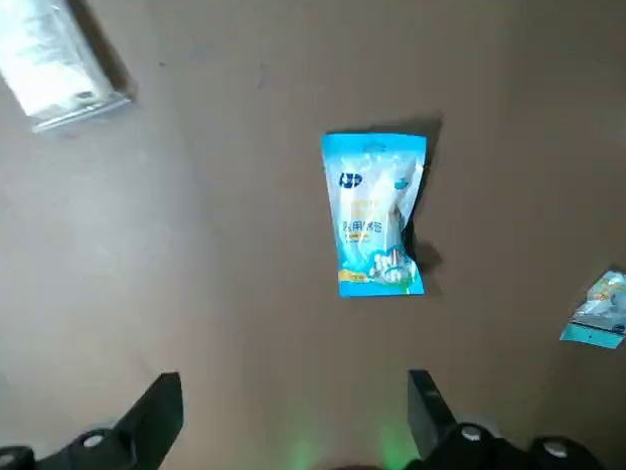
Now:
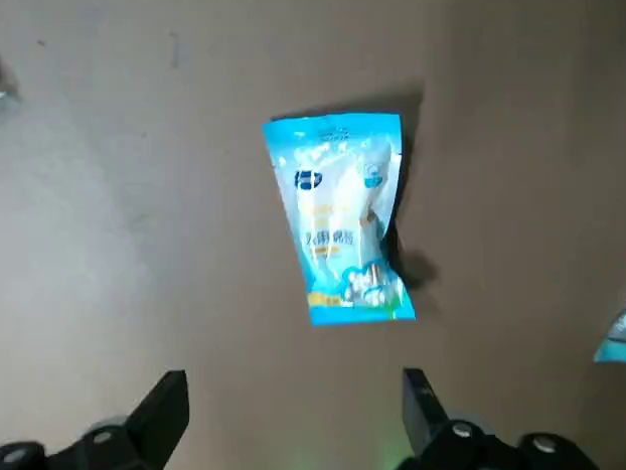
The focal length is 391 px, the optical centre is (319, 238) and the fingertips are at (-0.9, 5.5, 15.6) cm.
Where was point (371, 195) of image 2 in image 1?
[399, 196]
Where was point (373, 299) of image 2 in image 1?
[392, 277]
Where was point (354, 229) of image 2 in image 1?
[383, 220]
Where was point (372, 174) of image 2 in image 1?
[401, 179]
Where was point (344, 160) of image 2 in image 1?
[380, 167]
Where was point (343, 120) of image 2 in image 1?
[383, 137]
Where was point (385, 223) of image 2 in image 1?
[406, 219]
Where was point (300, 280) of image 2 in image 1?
[334, 259]
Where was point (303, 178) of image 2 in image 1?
[346, 179]
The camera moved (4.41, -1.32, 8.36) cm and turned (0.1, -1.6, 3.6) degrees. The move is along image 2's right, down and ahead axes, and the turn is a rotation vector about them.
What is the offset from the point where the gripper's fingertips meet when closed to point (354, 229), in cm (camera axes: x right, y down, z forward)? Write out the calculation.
Match in image 1: (383, 220)
Lens distortion: small
Without the rotation = (383, 220) rotated by (-0.1, 1.6, -3.6) degrees = (393, 216)
Parallax in x = 393 - 354 = 39 px
Pixels from centre = 393 - 319 = 74 px
Depth = (focal length * move right - pixels from centre * move ahead) / parallax = (391 * 4.41 - 74 * 8.36) / 39 = (1724.31 - 618.64) / 39 = 1105.67 / 39 = 28.4 cm
Right of the camera = (x - centre x) * depth / focal length = (354 - 319) * 28.4 / 391 = 2.5 cm
Down from the camera = (y - centre y) * depth / focal length = (229 - 238) * 28.4 / 391 = -0.7 cm
From the fingertips = (right, down, depth) - fingertips = (2.5, -0.7, 28.4) - (-0.9, 5.5, 15.6) = (3.4, -6.2, 12.8) cm
Between the fingers? no
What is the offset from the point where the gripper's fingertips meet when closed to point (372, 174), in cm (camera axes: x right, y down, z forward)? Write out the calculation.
Match in image 1: (401, 179)
Lens distortion: small
Without the rotation = (401, 179) rotated by (-0.1, 1.6, -3.6) degrees = (409, 174)
Parallax in x = 409 - 372 = 37 px
Pixels from centre = 409 - 319 = 90 px
Depth = (focal length * move right - pixels from centre * move ahead) / parallax = (391 * 4.41 - 90 * 8.36) / 37 = (1724.31 - 752.4) / 37 = 971.91 / 37 = 26.3 cm
Right of the camera = (x - centre x) * depth / focal length = (372 - 319) * 26.3 / 391 = 3.6 cm
Down from the camera = (y - centre y) * depth / focal length = (174 - 238) * 26.3 / 391 = -4.3 cm
From the fingertips = (right, down, depth) - fingertips = (3.6, -4.3, 26.3) - (-0.9, 5.5, 15.6) = (4.5, -9.8, 10.7) cm
Between the fingers? no
